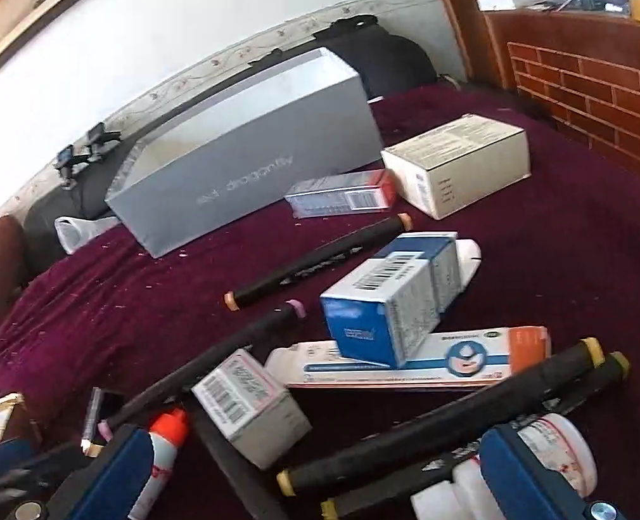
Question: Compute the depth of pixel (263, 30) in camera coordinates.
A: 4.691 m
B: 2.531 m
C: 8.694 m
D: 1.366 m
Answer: D

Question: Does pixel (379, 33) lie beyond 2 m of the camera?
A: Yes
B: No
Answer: B

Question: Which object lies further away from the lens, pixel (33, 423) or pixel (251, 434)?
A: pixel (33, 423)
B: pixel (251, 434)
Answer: A

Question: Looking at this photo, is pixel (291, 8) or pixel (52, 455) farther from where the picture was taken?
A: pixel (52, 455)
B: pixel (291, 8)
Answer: B

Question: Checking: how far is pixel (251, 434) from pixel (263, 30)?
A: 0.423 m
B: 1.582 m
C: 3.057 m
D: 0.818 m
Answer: B

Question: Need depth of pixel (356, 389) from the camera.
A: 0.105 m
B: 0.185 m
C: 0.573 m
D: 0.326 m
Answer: B

